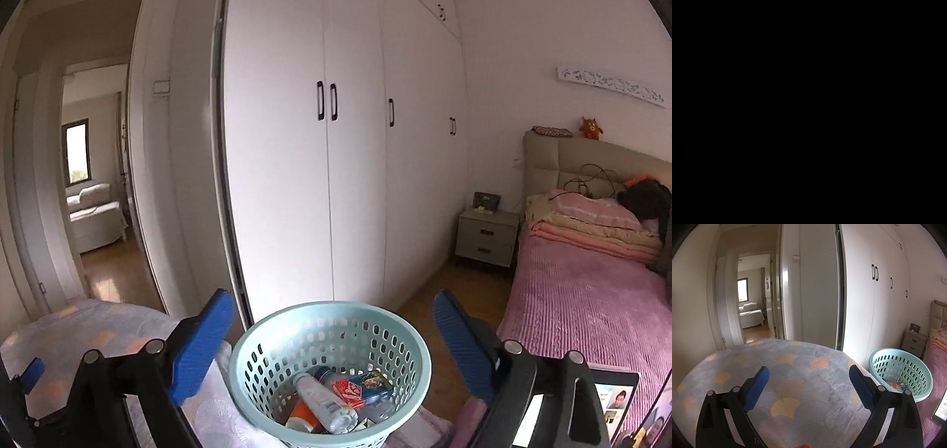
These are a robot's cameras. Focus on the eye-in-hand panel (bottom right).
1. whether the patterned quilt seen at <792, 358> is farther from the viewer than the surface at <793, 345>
No
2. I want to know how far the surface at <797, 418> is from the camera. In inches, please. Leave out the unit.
5.2
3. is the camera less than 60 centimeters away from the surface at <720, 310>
No
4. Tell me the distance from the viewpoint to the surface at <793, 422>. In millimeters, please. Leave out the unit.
126
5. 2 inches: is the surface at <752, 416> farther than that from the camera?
Yes
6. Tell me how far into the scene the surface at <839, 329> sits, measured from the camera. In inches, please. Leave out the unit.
23.8
